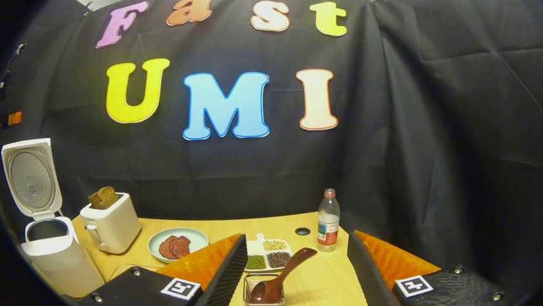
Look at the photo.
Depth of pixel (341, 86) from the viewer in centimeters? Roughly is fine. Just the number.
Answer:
86
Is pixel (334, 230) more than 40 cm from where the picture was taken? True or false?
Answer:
True.
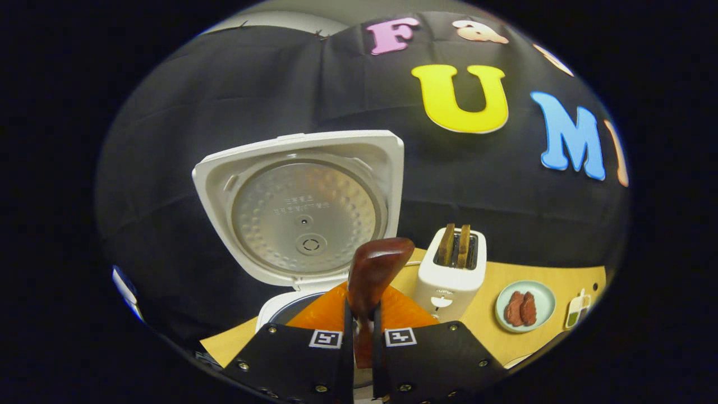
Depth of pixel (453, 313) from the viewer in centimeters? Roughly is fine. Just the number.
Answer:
24
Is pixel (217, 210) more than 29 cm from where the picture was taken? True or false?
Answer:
False.
